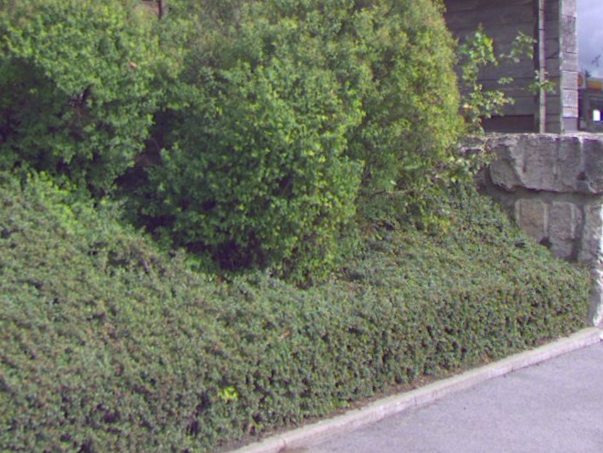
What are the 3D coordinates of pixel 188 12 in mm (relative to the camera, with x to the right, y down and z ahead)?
(-593, -1091, 4729)

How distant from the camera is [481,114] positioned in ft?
20.9

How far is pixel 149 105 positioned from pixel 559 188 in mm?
3350

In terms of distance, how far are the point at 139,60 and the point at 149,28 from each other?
0.39 meters

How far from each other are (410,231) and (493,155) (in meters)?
0.73

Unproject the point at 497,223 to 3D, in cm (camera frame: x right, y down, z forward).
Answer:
(127, -4, 641)

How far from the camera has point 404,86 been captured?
209 inches

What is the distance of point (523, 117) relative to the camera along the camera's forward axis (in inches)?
279

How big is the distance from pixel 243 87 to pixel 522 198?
10.2ft

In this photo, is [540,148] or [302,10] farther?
[540,148]

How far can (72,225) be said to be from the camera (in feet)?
12.7

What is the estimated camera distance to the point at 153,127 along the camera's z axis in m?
4.57

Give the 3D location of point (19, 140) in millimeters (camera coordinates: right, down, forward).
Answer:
(-1332, -384, 4153)

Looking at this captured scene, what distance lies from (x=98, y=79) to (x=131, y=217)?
0.82m

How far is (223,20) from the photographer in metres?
4.49

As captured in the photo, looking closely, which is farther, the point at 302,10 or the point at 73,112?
the point at 302,10

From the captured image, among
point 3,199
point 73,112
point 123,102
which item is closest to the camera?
point 3,199

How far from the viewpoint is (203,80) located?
460 cm

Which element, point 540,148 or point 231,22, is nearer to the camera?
point 231,22

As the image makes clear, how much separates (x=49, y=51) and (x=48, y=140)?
0.43 meters

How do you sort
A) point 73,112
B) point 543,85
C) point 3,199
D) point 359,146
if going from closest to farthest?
point 3,199
point 73,112
point 359,146
point 543,85

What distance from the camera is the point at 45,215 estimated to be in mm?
3748

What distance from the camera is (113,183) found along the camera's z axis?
173 inches
